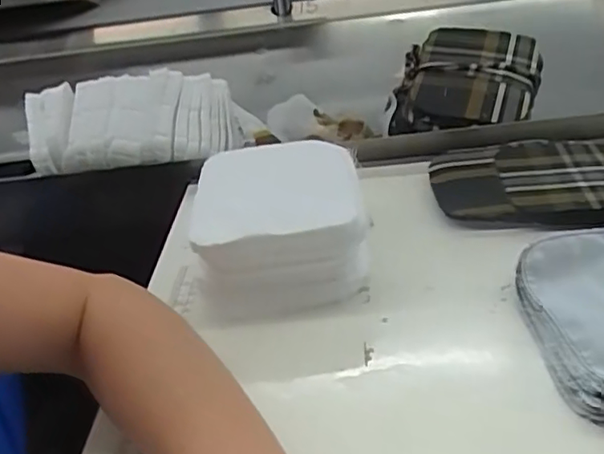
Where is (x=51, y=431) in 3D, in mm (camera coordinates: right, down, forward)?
(-365, 299, 886)

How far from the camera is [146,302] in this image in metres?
0.358

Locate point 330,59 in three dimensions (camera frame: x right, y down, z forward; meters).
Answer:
(0.047, -0.271, 0.977)

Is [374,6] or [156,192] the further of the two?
[374,6]

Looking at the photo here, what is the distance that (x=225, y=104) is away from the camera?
689 millimetres

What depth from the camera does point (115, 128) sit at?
2.190 ft

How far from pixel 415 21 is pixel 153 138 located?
0.560m

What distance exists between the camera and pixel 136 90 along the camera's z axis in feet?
2.302

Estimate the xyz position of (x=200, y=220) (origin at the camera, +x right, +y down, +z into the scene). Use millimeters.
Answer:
(-95, -6, 566)

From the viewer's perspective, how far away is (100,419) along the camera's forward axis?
0.350 metres

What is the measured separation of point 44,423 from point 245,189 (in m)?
0.570

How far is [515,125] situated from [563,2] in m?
0.528

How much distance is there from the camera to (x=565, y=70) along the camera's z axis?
956 millimetres

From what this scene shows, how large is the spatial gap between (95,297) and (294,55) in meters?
0.711

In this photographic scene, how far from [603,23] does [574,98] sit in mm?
120

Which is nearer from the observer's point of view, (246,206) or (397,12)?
(246,206)

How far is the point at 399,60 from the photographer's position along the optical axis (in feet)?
3.043

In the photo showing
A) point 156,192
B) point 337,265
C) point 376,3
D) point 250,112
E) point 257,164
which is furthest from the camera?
point 376,3

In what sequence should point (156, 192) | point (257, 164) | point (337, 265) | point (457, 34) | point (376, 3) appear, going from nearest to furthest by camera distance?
point (337, 265), point (257, 164), point (156, 192), point (457, 34), point (376, 3)

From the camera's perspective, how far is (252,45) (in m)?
1.010

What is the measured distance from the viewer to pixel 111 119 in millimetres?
676

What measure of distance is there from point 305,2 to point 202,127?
0.519 m

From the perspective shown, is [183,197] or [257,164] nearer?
[257,164]
